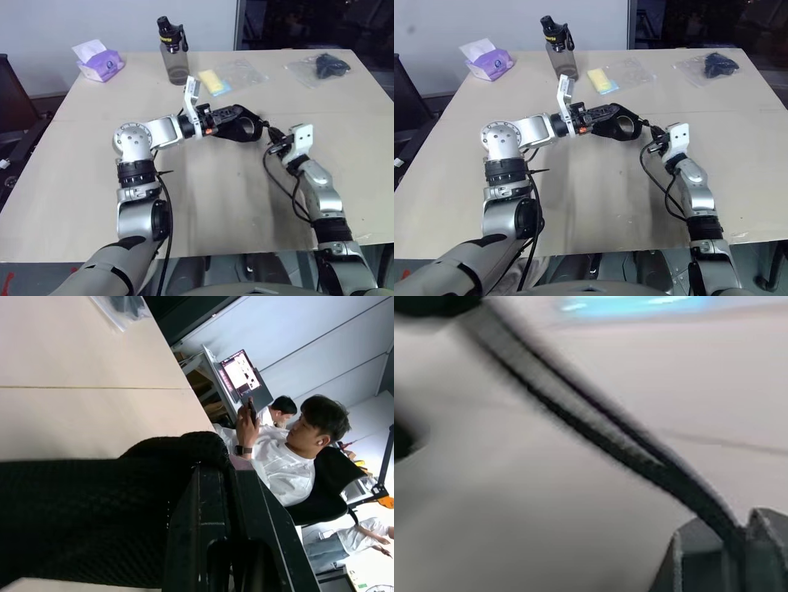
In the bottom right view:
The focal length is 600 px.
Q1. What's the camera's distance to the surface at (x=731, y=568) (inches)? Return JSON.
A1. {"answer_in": 2.8}

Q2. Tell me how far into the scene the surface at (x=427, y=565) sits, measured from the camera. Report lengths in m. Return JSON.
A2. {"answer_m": 0.175}

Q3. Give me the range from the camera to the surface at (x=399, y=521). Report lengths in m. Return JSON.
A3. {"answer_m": 0.194}

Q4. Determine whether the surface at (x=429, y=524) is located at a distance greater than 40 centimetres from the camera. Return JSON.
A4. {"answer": false}

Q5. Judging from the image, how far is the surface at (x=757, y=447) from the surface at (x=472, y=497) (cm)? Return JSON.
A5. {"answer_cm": 9.9}

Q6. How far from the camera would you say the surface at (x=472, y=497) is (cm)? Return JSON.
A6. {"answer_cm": 19.8}

